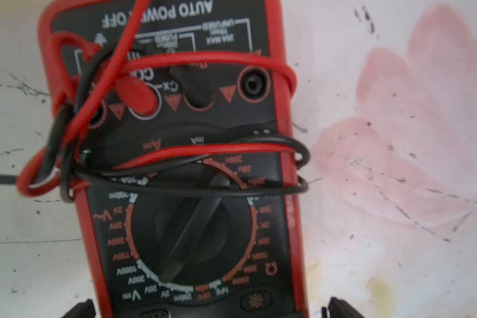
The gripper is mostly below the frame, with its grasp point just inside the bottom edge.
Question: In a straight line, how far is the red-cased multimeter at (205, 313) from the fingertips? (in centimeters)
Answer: The red-cased multimeter at (205, 313) is 0.3 centimeters away.

